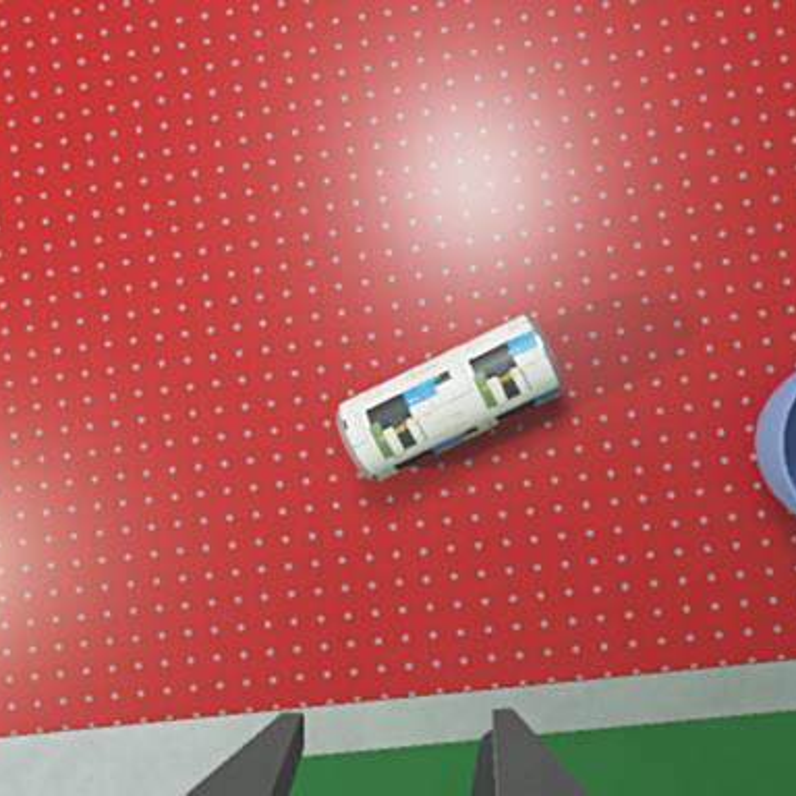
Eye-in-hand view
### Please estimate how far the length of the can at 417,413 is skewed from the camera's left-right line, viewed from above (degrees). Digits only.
25

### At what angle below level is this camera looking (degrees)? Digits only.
80

